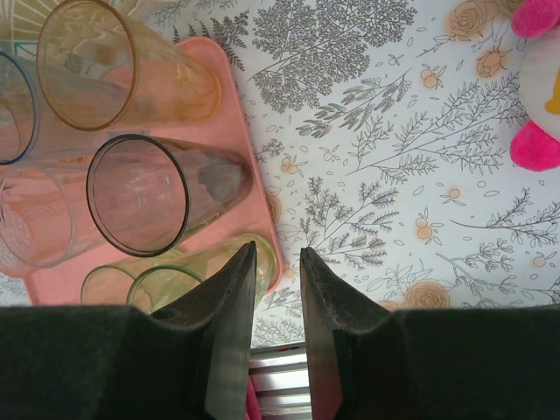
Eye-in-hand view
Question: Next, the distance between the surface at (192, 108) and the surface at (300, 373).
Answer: 29.8 centimetres.

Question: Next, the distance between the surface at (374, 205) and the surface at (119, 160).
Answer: 21.9 centimetres.

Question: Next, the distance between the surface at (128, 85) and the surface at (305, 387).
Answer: 34.6 centimetres.

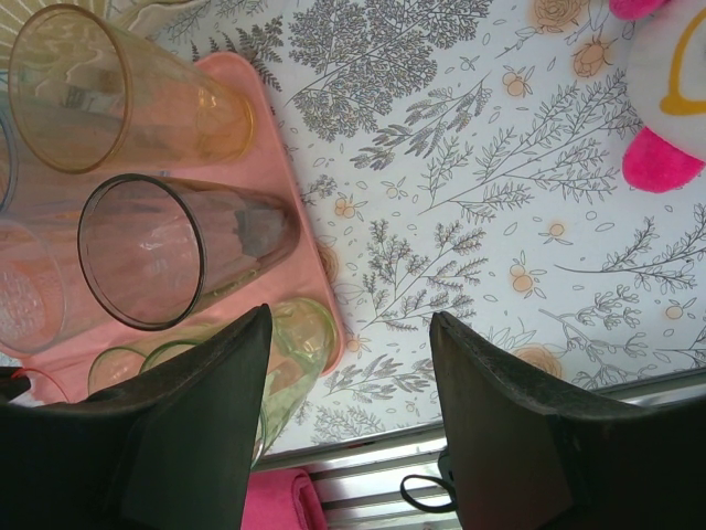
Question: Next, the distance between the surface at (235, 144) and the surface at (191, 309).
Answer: 15.4 centimetres.

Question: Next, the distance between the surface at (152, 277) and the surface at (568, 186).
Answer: 26.7 centimetres.

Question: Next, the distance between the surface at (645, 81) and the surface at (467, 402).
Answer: 21.5 centimetres.

